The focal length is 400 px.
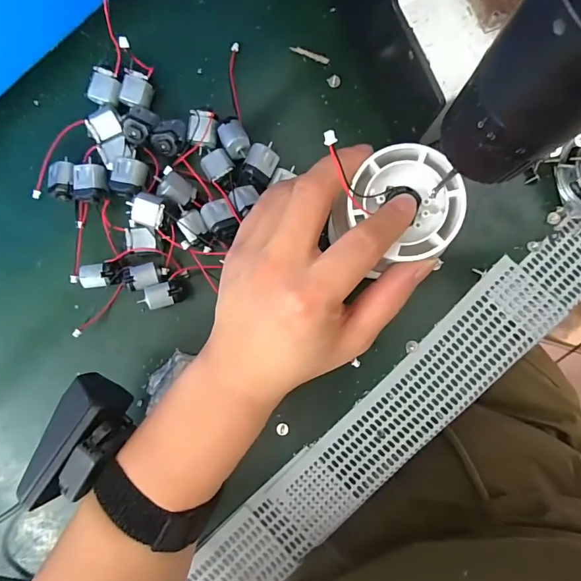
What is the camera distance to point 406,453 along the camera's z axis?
10.43 inches

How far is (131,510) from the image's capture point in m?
0.205

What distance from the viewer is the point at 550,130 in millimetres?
110

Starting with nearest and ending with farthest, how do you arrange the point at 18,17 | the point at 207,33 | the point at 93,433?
the point at 93,433, the point at 18,17, the point at 207,33

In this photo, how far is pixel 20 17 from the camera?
0.791ft

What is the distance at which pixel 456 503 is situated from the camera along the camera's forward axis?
282 mm

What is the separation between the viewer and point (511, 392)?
376 millimetres

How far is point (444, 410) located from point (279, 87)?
0.799ft

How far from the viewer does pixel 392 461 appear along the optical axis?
26.6 cm

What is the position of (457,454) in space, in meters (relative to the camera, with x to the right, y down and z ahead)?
(0.126, 0.124, 0.300)

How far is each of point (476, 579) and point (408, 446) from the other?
3.49 inches

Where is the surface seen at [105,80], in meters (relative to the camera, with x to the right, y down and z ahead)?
(-0.120, -0.136, 0.265)

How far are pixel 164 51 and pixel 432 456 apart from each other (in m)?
0.349

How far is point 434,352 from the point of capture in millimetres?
267

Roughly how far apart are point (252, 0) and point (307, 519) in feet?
1.162

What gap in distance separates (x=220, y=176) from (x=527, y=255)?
0.207 meters

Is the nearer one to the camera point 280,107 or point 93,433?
point 93,433

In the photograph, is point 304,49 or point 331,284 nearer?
point 331,284

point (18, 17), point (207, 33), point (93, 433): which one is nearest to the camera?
point (93, 433)

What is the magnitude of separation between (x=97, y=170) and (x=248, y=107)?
0.107 m

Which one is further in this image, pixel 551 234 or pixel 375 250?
pixel 551 234

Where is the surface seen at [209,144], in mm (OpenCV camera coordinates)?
(-53, -96, 268)

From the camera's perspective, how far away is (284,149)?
272 mm
